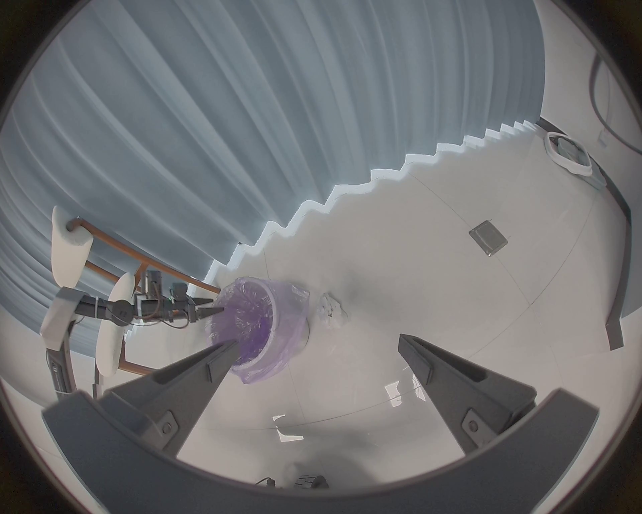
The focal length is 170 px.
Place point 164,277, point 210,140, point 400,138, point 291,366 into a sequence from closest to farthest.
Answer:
point 210,140
point 291,366
point 400,138
point 164,277

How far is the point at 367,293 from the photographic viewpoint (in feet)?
1.783

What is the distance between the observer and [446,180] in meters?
0.634

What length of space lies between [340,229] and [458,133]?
2.712ft

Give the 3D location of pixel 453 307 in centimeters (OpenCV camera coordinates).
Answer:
(39.6, 15.0, 42.2)

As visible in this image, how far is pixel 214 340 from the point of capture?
1.259ft

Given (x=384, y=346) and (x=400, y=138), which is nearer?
(x=384, y=346)

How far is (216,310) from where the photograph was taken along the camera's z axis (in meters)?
0.421

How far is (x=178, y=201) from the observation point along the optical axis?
21.77 inches

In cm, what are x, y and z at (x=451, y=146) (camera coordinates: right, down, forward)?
(73.6, -61.8, 71.5)

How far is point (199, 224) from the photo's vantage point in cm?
65.5

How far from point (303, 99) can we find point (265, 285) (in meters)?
0.605

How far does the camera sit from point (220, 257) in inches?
30.90

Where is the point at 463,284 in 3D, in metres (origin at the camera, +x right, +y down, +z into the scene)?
(0.446, 0.087, 0.439)

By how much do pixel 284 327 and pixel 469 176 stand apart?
3.160 ft

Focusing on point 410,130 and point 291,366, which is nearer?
point 291,366

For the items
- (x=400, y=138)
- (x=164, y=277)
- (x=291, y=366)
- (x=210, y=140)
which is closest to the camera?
(x=210, y=140)

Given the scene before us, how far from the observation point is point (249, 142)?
19.73 inches

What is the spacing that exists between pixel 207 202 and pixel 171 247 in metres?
0.364

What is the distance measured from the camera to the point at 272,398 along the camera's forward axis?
1.540 ft

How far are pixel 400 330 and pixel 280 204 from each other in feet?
2.125

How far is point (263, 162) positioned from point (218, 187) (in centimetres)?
19.8

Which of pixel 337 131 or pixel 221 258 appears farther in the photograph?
pixel 221 258
